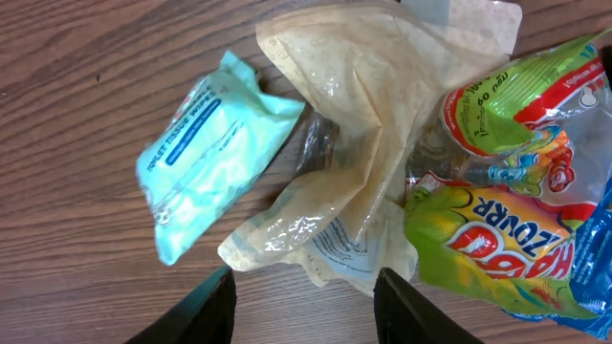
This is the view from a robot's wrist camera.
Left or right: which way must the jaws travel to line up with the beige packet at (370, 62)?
The answer is right.

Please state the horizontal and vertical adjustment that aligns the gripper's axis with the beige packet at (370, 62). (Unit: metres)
The gripper should go 0.030 metres right and 0.058 metres up.

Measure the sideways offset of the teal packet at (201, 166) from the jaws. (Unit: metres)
0.058 metres left, more or less.

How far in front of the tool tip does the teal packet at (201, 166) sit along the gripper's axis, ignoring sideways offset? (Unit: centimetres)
Around 8.7 centimetres forward.

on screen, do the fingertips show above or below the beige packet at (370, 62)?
The fingertips appear below the beige packet at (370, 62) in the image.

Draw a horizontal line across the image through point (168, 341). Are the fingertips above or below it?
The fingertips appear above point (168, 341) in the image.

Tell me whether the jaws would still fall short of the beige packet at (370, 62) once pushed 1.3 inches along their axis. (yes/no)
Yes.

